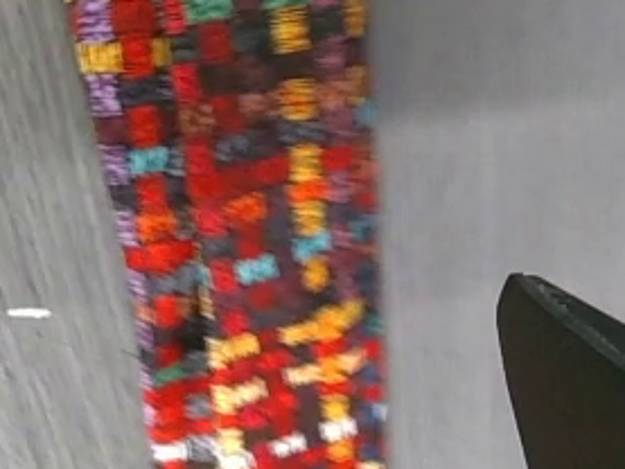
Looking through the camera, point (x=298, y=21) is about 15.5 cm away.
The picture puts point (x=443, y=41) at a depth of 17.4 cm.
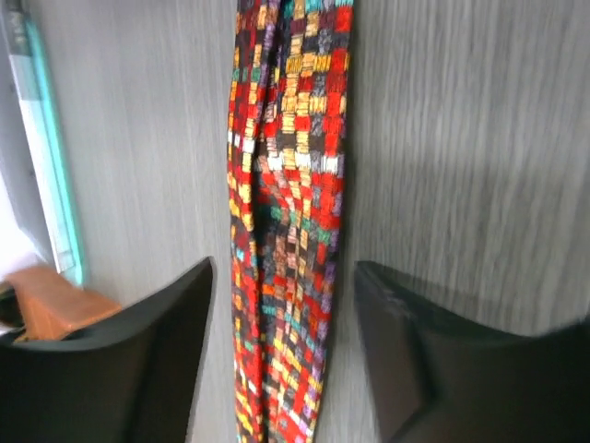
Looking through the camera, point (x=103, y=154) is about 31.4 cm away.
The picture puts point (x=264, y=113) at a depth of 15.2 cm.
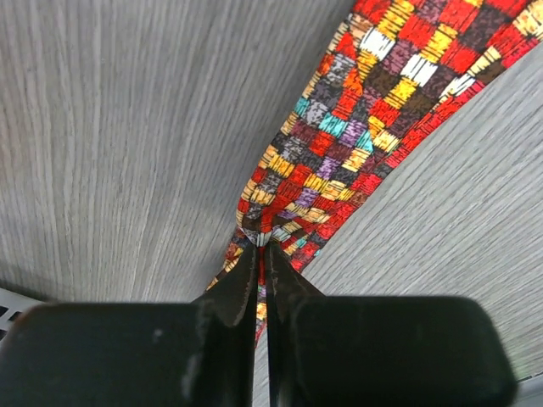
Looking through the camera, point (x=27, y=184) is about 15.7 cm away.
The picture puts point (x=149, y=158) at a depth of 13.5 cm.
